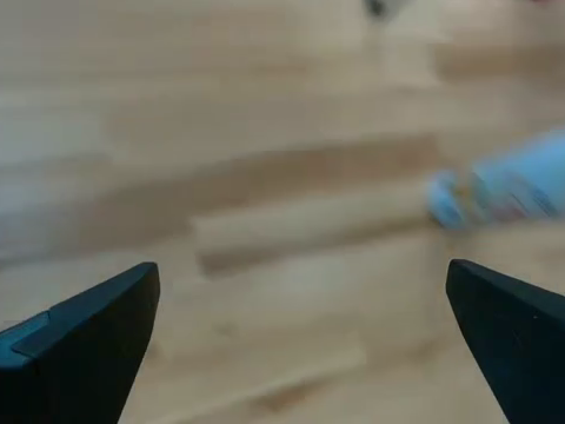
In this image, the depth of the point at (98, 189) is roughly 0.253 metres.
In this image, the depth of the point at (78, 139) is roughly 0.253 metres.
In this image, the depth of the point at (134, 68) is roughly 0.272 metres.
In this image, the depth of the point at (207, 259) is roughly 0.270 metres.
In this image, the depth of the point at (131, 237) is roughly 0.255 metres.
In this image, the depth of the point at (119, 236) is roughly 0.253 metres.
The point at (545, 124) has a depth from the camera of 0.399 metres.
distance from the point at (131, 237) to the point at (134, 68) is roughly 0.122 metres
